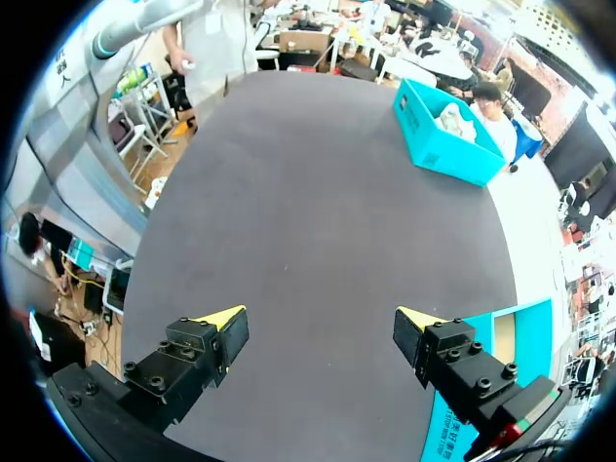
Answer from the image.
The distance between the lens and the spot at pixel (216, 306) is 31 centimeters.
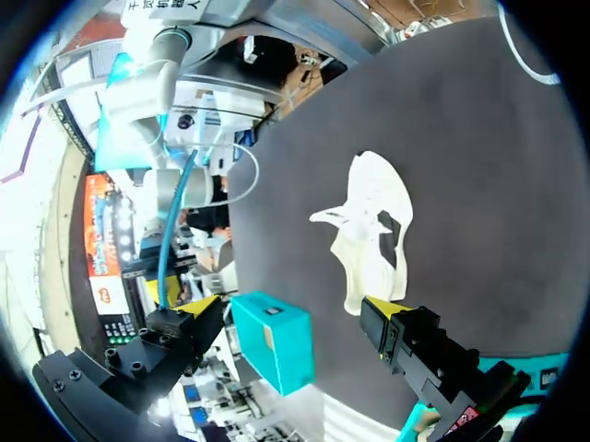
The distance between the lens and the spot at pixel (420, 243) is 29 centimeters.
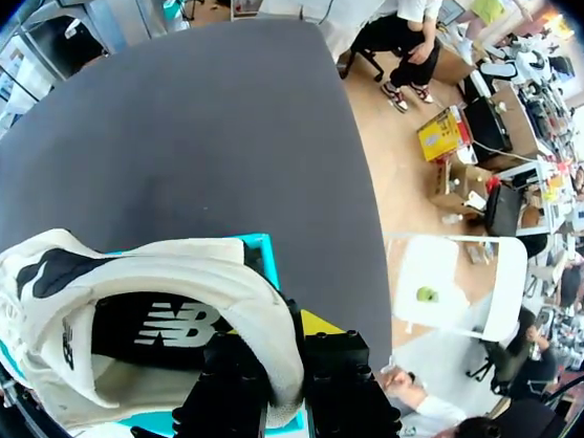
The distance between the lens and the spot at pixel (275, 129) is 41 centimeters.
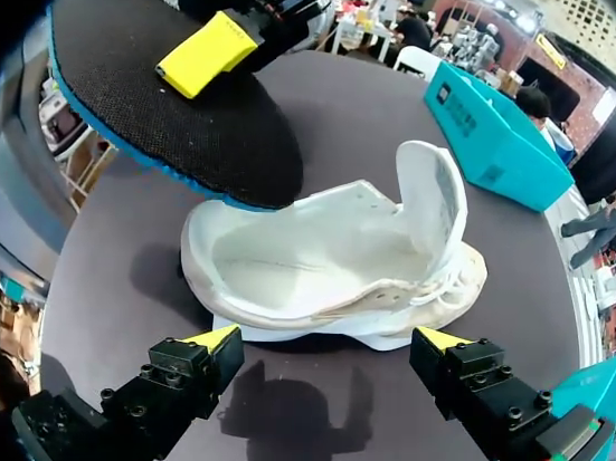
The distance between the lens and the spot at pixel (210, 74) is 7 centimeters.
